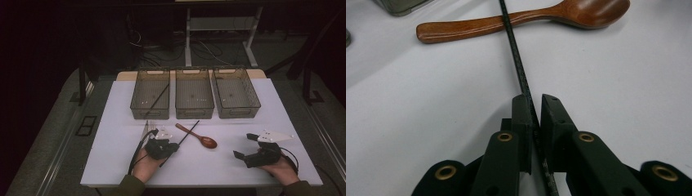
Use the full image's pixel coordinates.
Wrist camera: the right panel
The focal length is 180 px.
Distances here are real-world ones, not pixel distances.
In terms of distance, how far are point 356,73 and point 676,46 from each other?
0.876 ft

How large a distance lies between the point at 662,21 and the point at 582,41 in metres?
0.103

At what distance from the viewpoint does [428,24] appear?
0.131 metres

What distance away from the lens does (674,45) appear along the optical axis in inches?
6.66

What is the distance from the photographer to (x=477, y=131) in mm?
109

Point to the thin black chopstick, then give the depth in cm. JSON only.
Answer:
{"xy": [517, 61], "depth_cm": 13.0}

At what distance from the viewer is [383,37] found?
133 millimetres

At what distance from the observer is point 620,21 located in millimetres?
177

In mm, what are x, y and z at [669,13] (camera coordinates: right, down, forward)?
(164, -92, 192)

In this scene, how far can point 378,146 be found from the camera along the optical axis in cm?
9.9

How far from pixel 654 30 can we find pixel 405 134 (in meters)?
0.233

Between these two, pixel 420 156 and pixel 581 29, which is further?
pixel 581 29

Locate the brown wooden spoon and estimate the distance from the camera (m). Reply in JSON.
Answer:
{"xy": [522, 18], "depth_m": 0.145}

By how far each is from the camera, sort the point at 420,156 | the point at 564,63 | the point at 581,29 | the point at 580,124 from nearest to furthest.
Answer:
the point at 420,156 → the point at 580,124 → the point at 564,63 → the point at 581,29

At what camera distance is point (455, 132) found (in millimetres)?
108

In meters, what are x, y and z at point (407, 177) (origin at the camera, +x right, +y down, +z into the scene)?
(-0.059, 0.042, 0.094)

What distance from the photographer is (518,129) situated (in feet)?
0.241

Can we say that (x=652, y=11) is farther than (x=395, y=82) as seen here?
Yes

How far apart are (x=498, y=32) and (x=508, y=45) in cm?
1.6
